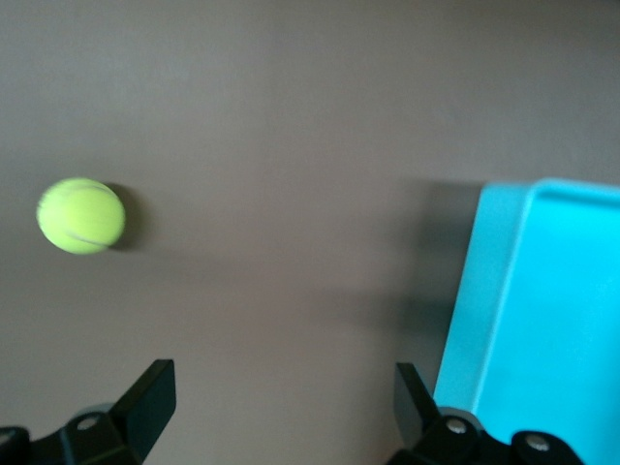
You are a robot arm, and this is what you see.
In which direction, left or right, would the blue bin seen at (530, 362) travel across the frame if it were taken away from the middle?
right

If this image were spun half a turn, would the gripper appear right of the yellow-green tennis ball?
no

